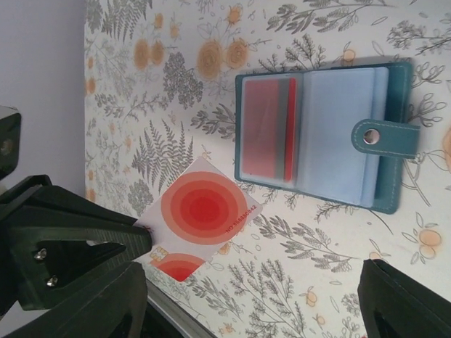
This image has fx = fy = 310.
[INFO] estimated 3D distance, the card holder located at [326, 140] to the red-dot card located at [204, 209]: 10.7cm.
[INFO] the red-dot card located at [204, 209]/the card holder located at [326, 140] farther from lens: The card holder.
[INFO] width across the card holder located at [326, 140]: 9.7cm.
